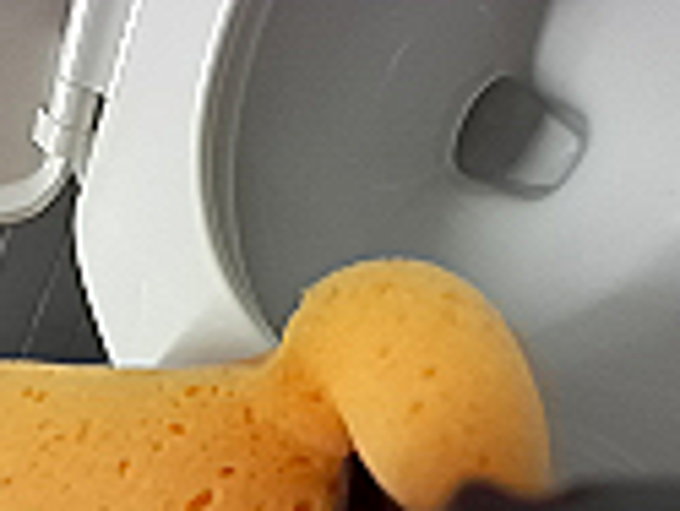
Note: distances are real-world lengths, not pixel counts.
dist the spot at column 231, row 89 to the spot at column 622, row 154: 25 cm
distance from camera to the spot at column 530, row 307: 31 cm
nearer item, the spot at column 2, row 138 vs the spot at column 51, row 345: the spot at column 2, row 138
